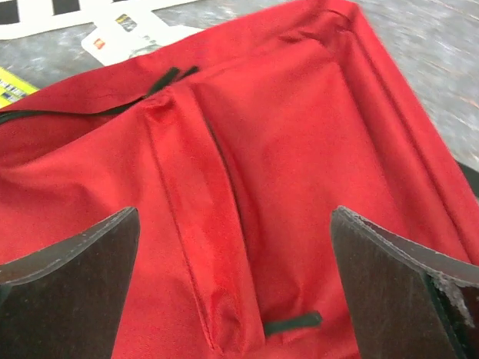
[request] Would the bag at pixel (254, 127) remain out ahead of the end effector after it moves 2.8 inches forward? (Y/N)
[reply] Y.
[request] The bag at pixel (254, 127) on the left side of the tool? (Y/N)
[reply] N.
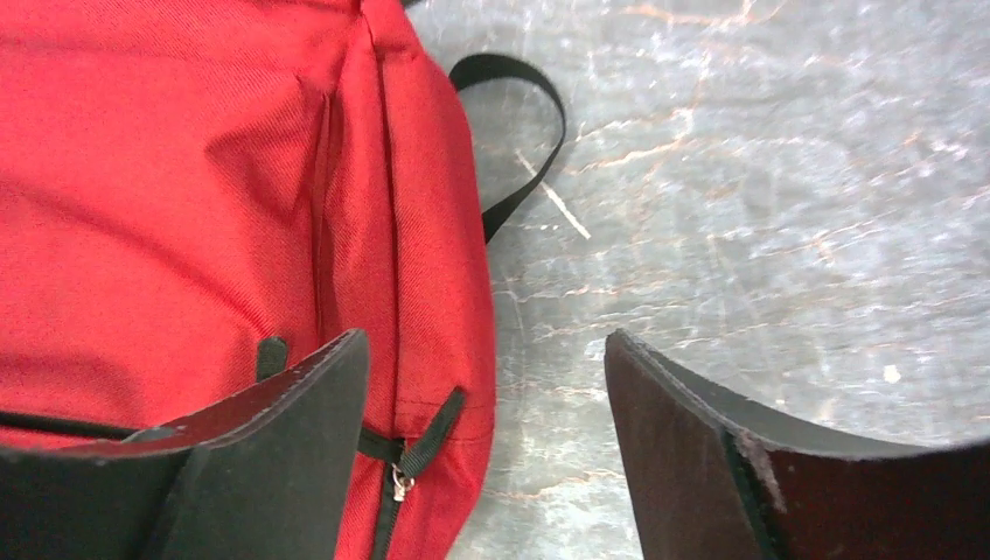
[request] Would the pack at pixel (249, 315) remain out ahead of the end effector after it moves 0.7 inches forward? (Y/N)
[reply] Y.
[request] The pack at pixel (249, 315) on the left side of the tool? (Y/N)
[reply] Y.
